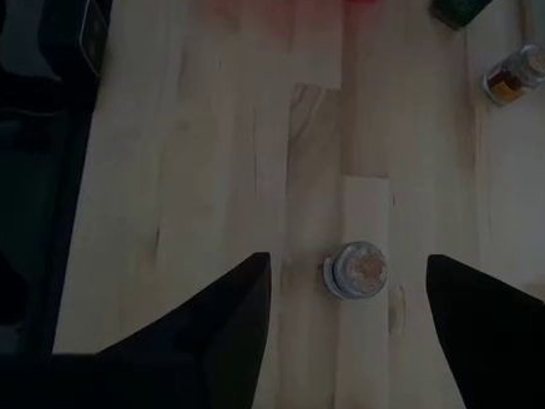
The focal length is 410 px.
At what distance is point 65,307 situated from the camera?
0.286 meters

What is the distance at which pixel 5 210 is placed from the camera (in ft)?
0.953

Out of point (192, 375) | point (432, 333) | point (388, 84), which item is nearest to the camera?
point (192, 375)

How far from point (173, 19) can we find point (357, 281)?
0.847ft

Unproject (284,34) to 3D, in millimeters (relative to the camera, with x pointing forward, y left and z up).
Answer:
(360, -12, 152)

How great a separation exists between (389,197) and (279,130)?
112 millimetres

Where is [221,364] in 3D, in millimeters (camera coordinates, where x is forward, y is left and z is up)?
(68, 8, -26)

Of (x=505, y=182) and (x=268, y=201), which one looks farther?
(x=505, y=182)

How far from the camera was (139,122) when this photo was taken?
12.59 inches

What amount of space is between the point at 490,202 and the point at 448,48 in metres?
0.164

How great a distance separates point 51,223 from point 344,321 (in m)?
0.225

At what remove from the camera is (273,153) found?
33.5 cm

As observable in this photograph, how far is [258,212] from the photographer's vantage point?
323 millimetres

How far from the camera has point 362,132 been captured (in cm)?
35.5

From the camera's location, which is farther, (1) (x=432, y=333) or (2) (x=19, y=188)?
(1) (x=432, y=333)

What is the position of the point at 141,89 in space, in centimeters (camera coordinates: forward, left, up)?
(32.5, 10.1, 9.0)

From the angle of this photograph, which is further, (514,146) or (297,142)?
(514,146)

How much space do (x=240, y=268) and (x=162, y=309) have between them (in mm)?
221

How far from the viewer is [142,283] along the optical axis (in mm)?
297

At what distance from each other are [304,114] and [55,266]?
22.0cm

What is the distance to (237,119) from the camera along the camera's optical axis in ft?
1.101

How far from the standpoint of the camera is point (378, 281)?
0.273 meters

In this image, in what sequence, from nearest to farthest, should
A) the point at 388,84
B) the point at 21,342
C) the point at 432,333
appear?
1. the point at 21,342
2. the point at 432,333
3. the point at 388,84
